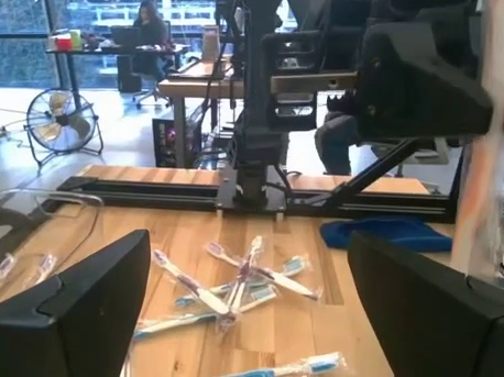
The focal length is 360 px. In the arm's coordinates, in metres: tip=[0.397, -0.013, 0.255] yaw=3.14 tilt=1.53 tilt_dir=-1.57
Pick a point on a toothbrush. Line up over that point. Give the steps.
Toothbrush: pixel (263, 295)
Spot straight below the gripper: below the picture
Offset right in the picture ≈ 0.039 m
Offset up in the picture ≈ 0.276 m
Picture right, in the arm's axes = (cos(yaw), sin(yaw)) = (cos(3.14), sin(3.14)) = (-1.000, 0.002)
Picture up, in the arm's axes = (-sin(yaw), cos(yaw)) = (-0.002, -1.000)
Move = offset right × picture right + offset up × picture up = 0.039 × (-1.000, 0.002) + 0.276 × (-0.002, -1.000) = (-0.040, -0.276) m
Goal = tip + move = (0.397, -0.013) + (-0.040, -0.276) = (0.357, -0.289) m
Length of the move = √((-0.040)² + (-0.276)²) = 0.279 m
Lined up before moving (within 0.02 m)? 0.279 ≥ 0.02, so no
